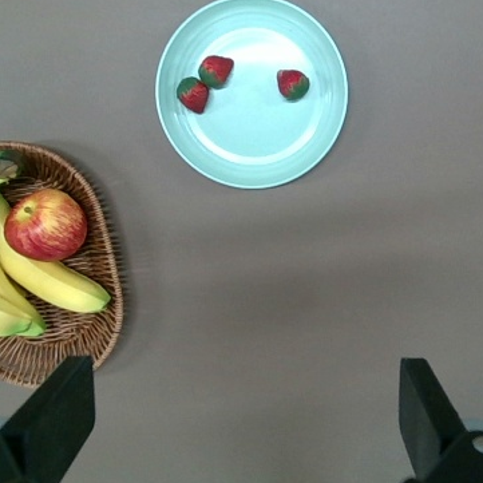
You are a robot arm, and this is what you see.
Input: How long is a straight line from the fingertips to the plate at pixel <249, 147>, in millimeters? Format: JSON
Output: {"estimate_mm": 403}
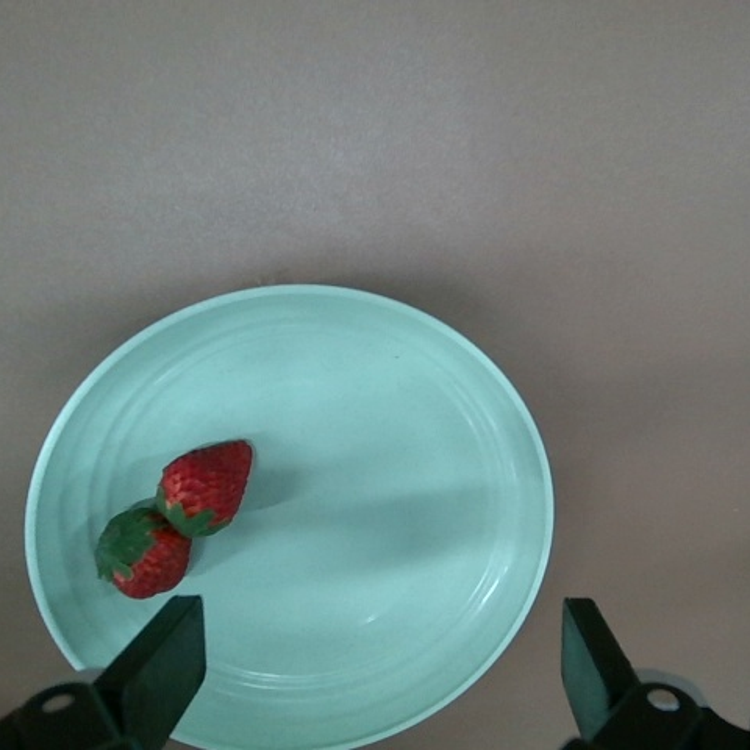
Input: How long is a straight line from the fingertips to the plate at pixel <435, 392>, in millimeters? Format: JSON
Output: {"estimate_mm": 102}
